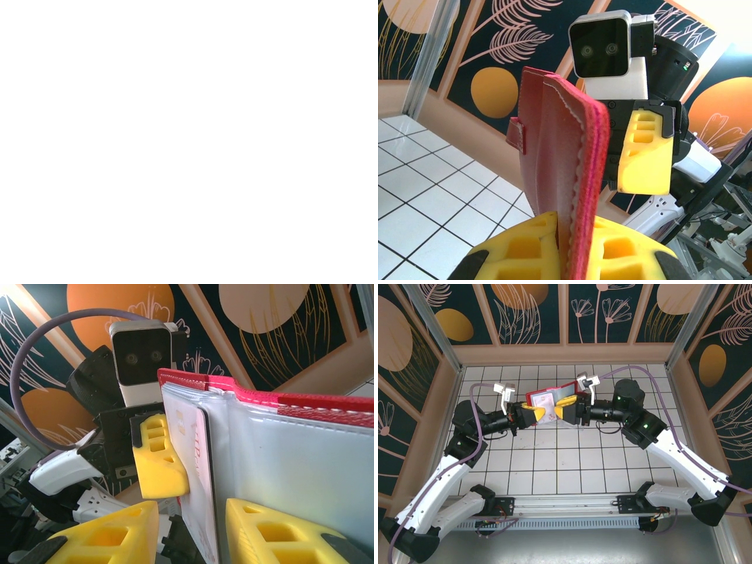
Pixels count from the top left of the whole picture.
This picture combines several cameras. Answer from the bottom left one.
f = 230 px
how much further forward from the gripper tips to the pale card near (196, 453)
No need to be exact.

2 cm

